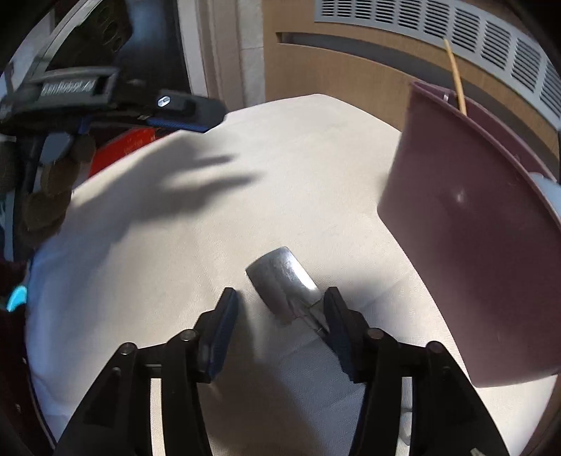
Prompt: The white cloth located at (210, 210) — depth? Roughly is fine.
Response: 161 millimeters

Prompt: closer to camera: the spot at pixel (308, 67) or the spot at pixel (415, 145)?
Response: The spot at pixel (415, 145)

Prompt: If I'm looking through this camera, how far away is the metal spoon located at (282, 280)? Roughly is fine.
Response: 125 millimeters

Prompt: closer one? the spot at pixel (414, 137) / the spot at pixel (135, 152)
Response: The spot at pixel (414, 137)

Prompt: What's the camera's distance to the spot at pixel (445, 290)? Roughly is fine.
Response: 101 millimeters

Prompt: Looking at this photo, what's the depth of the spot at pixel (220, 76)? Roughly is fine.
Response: 401 millimeters

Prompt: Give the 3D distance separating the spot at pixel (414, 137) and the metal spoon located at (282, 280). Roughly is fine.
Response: 114 millimeters

